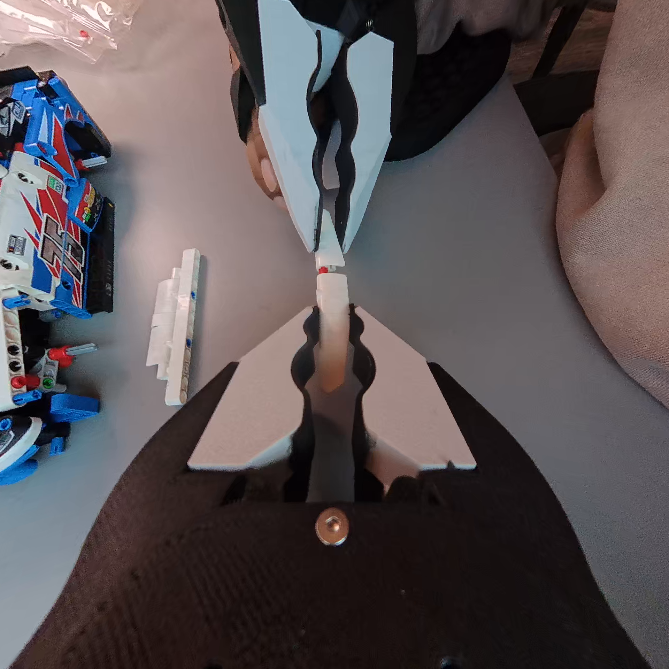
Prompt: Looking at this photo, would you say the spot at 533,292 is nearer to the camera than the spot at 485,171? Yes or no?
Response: yes

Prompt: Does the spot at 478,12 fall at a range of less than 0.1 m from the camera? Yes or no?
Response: no

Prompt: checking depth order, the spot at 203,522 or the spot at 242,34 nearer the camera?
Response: spot at 203,522

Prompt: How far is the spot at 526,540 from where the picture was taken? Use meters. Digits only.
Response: 0.052

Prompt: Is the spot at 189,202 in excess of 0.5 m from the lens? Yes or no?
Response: no

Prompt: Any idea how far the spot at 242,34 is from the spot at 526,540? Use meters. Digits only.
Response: 0.187

